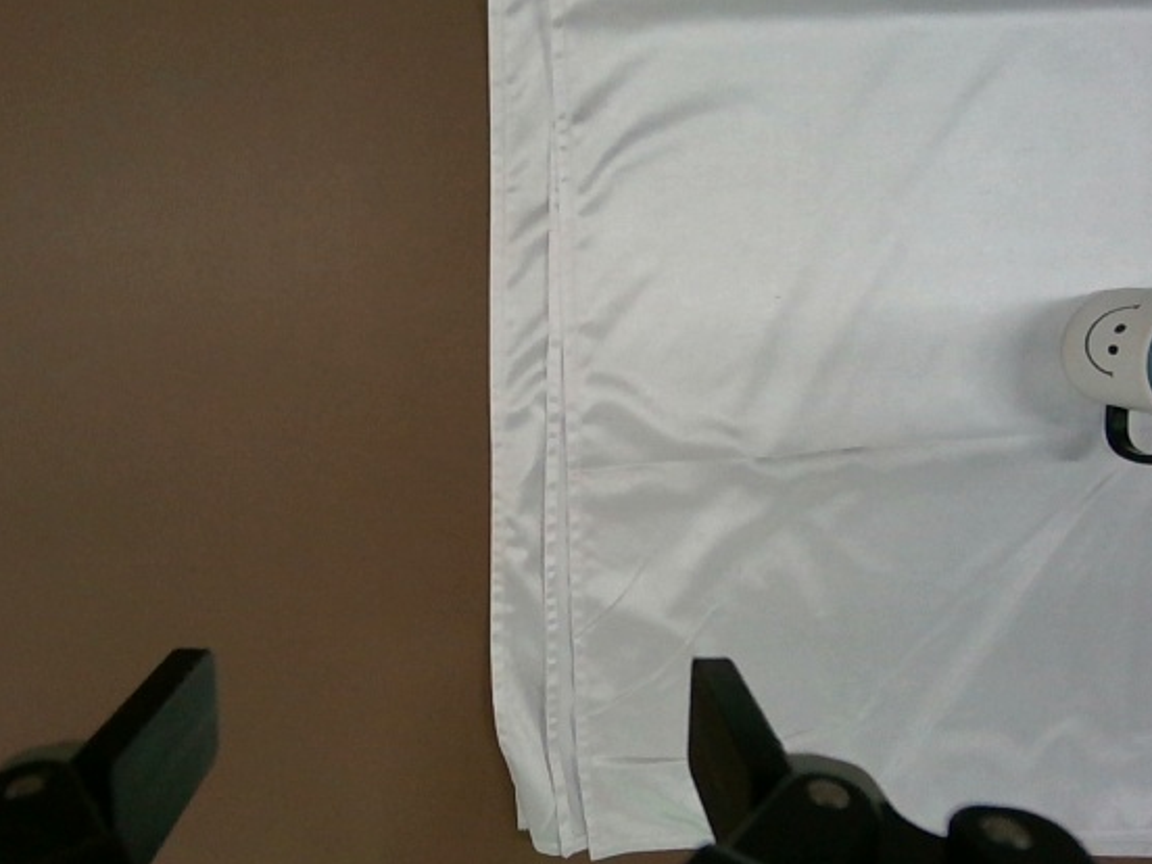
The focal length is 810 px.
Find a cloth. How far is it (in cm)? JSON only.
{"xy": [817, 193], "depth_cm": 59.2}
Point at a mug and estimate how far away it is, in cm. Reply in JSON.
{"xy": [1113, 353], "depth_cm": 55.2}
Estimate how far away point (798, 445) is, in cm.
61.9
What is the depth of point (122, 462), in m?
0.63
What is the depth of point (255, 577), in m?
0.64
